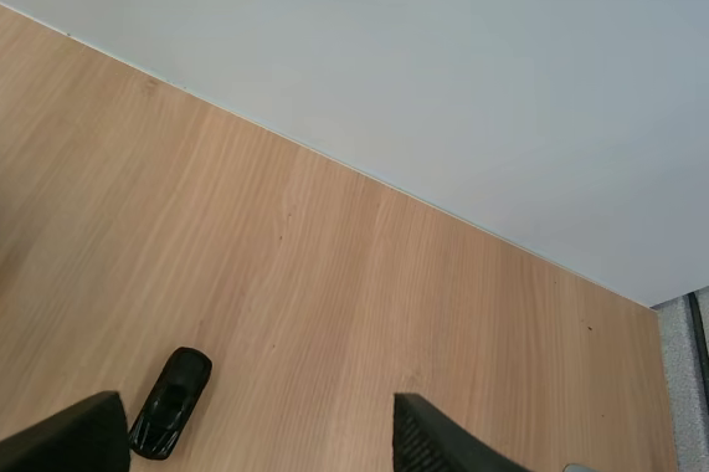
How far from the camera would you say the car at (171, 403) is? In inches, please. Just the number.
11.2
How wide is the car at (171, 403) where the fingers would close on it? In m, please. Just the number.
0.026
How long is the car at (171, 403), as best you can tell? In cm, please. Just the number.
6.8
